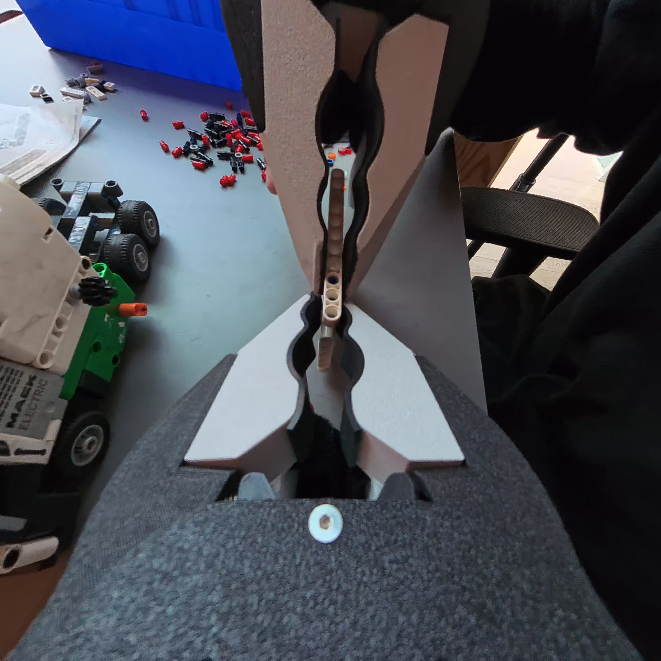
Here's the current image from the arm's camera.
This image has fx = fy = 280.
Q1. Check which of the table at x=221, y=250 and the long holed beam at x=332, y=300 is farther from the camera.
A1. the table

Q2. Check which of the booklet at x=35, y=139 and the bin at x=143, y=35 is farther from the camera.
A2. the bin

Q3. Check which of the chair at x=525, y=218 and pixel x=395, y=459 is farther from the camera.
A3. the chair at x=525, y=218

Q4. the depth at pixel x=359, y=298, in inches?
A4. around 8.1 in

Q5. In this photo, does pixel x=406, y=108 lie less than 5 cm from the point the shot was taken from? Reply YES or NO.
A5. NO

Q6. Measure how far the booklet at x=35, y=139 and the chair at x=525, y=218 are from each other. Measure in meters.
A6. around 0.515 m

